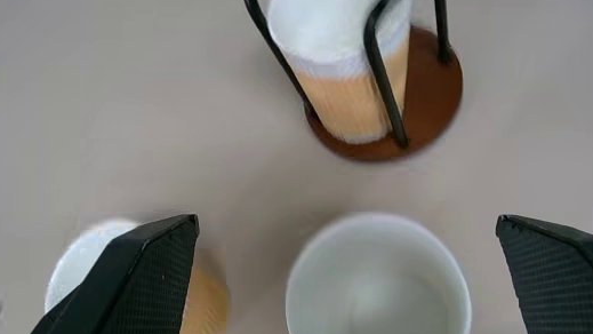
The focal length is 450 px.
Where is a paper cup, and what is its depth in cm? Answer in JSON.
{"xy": [379, 308], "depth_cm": 26.0}
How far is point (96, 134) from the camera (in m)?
0.376
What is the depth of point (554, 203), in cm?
24.9
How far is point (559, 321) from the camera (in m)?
0.079
